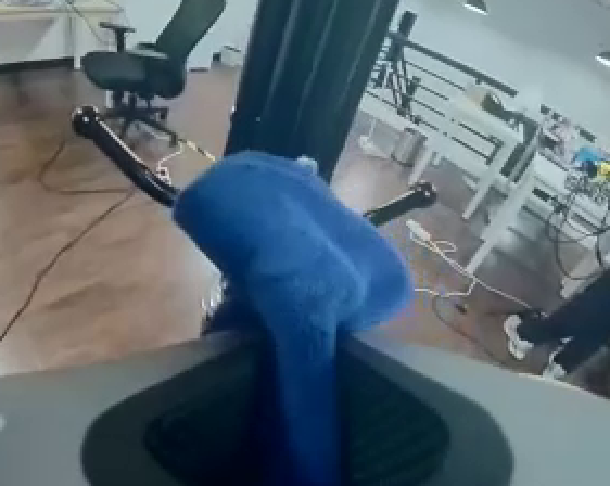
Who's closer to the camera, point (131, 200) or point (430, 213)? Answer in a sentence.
Point (131, 200) is in front.
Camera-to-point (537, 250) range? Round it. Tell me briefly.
Depth: 2.5 m.
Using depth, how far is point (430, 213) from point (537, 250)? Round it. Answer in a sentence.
My estimate is 1.1 m.
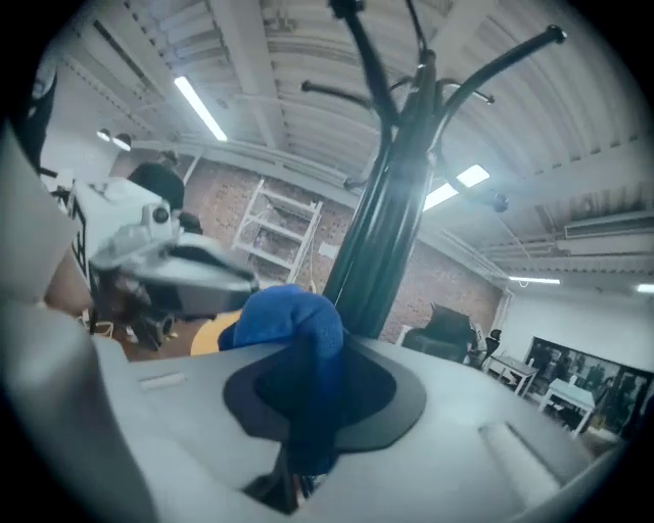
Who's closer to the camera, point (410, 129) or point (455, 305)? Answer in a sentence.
Point (410, 129) is in front.
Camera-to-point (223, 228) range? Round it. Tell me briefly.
Depth: 2.6 m.
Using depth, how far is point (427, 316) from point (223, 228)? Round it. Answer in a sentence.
My estimate is 4.6 m.
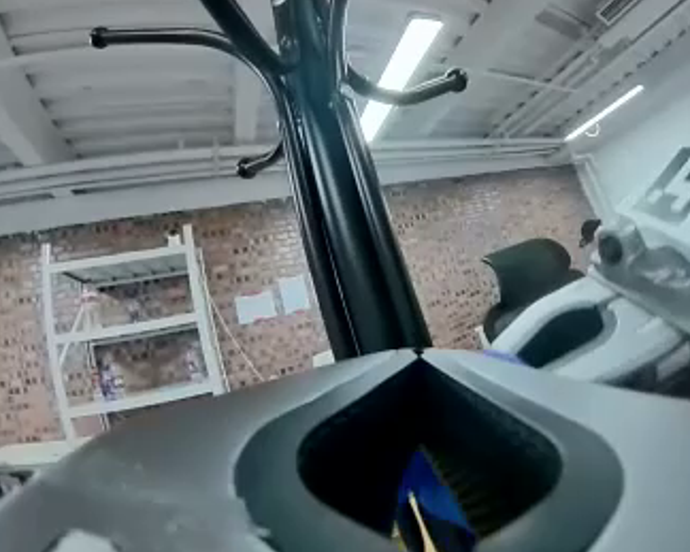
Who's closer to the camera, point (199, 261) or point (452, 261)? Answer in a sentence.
Point (199, 261) is in front.
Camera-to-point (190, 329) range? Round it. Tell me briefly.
Depth: 2.5 m.
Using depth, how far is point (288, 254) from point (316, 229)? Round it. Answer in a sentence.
My estimate is 2.7 m.
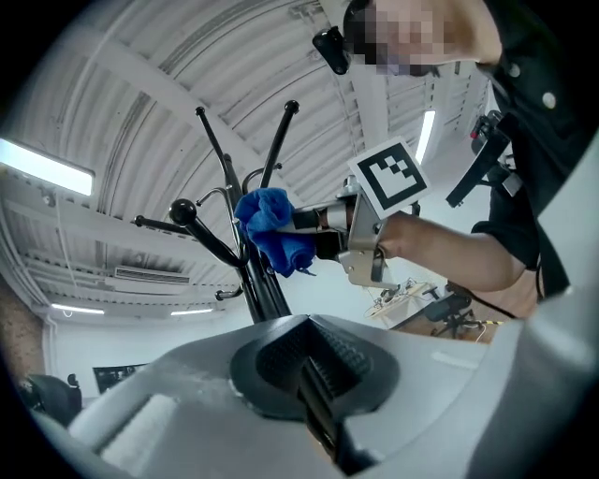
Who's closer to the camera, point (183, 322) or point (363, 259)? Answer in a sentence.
Point (363, 259) is in front.
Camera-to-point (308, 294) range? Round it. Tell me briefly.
Depth: 3.3 m.
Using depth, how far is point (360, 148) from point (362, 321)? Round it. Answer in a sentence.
My estimate is 3.4 m.
